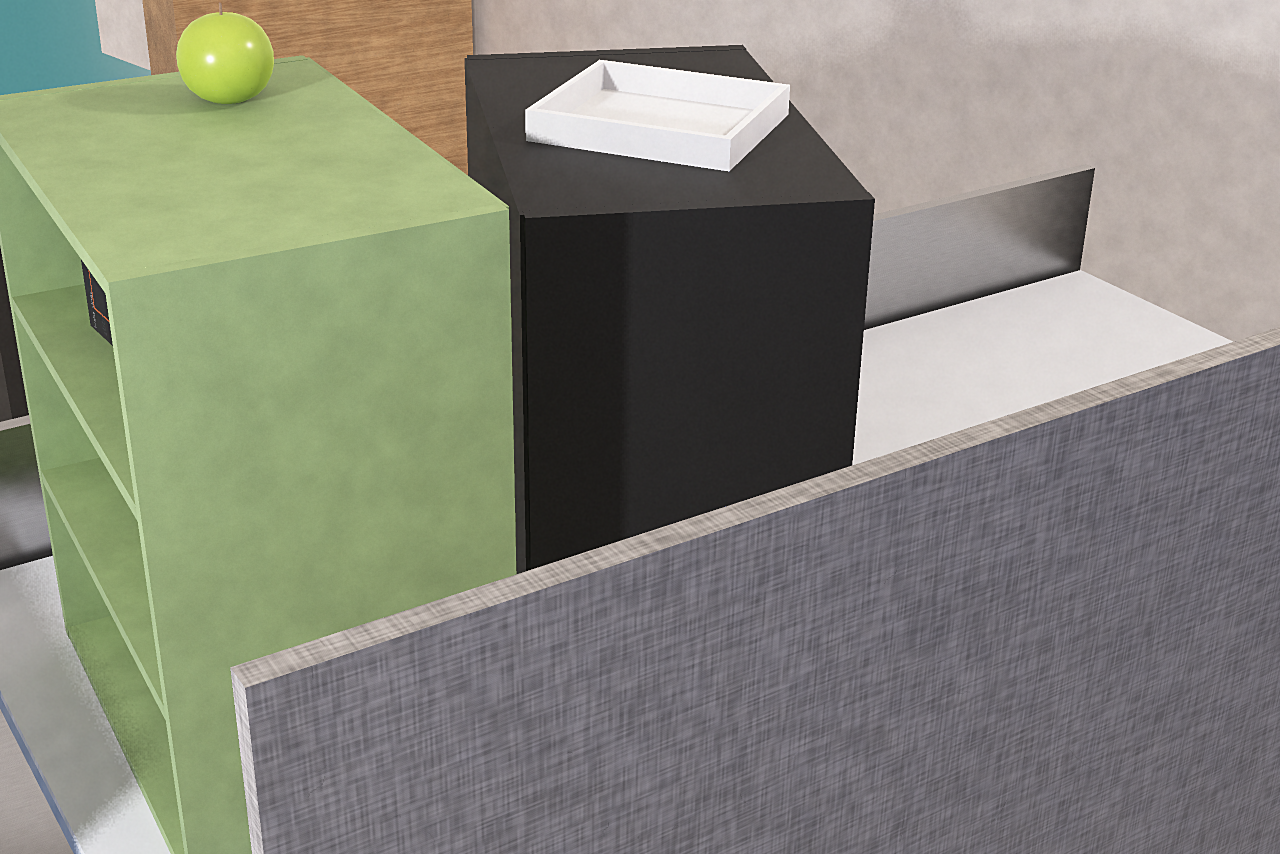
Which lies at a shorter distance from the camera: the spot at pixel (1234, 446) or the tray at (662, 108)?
The spot at pixel (1234, 446).
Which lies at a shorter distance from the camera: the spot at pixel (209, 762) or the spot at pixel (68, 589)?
The spot at pixel (209, 762).
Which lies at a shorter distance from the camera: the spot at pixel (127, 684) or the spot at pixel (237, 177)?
The spot at pixel (237, 177).
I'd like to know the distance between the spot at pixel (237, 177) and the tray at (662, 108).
0.48 metres.
